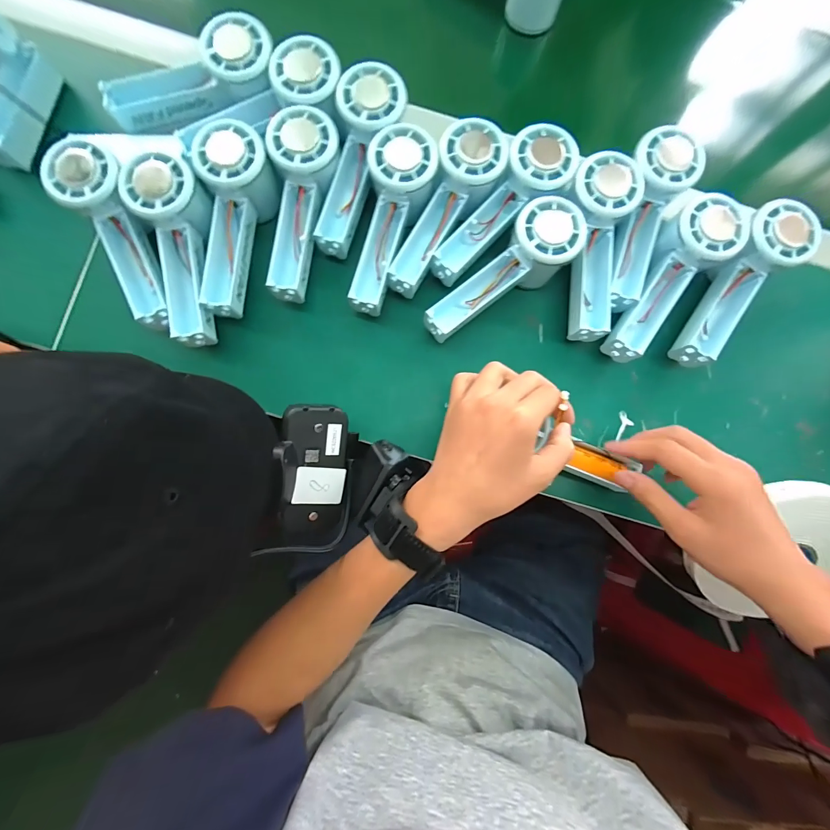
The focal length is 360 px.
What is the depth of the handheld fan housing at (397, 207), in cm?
31.5
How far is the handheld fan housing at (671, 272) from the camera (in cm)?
32.1
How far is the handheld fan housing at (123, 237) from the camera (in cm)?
30.2
